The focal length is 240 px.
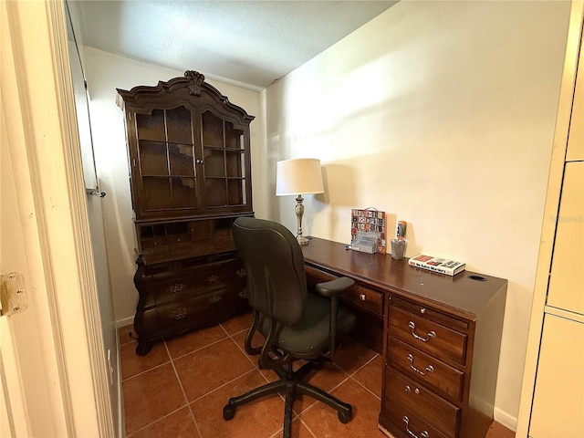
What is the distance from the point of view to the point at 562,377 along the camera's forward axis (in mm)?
720

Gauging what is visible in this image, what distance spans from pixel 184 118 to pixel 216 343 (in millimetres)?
1906

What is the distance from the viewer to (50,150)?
1.62 ft

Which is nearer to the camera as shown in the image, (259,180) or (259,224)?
(259,224)

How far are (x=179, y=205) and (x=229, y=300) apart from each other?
0.94m

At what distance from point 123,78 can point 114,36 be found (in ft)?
1.08

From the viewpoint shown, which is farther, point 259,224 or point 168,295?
point 168,295

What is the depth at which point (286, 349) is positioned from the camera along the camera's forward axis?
3.76 ft

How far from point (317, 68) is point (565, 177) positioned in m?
1.90

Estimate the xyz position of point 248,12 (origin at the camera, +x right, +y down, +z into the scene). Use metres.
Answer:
(-0.28, -1.32, 1.53)

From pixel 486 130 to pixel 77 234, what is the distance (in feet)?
5.56

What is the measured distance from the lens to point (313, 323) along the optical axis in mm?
1253

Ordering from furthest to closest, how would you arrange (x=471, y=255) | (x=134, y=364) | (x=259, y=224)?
1. (x=134, y=364)
2. (x=471, y=255)
3. (x=259, y=224)

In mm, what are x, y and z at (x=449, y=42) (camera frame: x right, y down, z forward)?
(857, -962, 1302)

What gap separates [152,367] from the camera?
1.68 meters

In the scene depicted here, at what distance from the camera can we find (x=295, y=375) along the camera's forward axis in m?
1.41

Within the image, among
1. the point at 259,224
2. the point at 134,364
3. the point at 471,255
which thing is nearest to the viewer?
the point at 259,224

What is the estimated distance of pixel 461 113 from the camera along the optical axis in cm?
129

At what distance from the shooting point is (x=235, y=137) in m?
2.35

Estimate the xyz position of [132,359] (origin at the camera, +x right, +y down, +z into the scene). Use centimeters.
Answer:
(-117, 103, 176)

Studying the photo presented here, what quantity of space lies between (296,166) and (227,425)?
1639mm

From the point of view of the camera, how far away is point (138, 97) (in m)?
1.73

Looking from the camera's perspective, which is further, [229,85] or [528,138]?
[229,85]
